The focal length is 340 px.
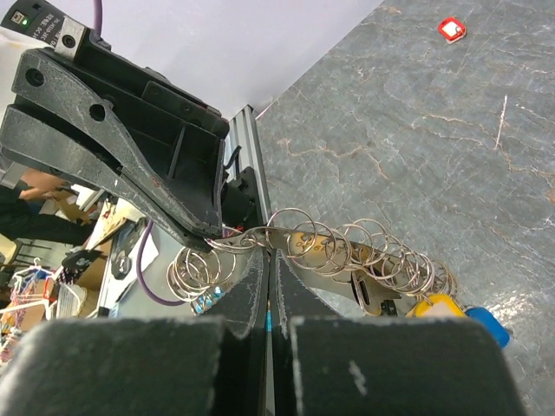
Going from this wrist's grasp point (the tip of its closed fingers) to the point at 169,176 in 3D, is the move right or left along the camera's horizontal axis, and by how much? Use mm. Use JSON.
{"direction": "left", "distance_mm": 46}

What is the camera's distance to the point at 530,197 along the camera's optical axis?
0.976ft

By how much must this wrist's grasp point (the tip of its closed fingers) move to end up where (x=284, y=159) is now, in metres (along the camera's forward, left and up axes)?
(0.436, -0.016, 0.105)

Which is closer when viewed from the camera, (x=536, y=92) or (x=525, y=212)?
(x=525, y=212)

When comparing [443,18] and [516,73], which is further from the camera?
[443,18]

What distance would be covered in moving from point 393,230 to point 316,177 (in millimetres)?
164

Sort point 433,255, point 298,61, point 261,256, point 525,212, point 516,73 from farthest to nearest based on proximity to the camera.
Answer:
point 298,61 → point 516,73 → point 433,255 → point 525,212 → point 261,256

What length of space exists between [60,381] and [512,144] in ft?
1.30

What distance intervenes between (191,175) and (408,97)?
38.2cm

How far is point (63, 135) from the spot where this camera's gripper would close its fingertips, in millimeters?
113

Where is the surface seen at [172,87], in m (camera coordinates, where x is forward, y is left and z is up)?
(0.189, 0.058, 0.068)

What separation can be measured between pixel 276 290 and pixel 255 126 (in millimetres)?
657

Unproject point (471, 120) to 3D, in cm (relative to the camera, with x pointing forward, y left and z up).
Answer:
(37.1, -21.5, 9.7)

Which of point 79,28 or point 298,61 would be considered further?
point 298,61

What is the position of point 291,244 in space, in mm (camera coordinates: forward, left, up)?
(173, -8, -18)

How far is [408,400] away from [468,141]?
39.6 cm

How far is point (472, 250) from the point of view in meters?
0.31

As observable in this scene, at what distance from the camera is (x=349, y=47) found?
1.969 feet

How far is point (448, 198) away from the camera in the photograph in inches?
13.74

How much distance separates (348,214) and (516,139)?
19.2 centimetres

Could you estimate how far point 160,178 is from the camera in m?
0.14

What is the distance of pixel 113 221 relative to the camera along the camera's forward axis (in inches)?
39.34

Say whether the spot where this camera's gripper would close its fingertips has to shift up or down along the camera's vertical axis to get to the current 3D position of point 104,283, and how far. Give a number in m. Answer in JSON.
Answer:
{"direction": "down", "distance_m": 0.175}

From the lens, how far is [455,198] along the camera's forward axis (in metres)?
0.34

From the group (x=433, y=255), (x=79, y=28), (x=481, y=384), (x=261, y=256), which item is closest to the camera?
(x=481, y=384)

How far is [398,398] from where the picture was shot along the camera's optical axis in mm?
30

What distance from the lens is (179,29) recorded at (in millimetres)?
645
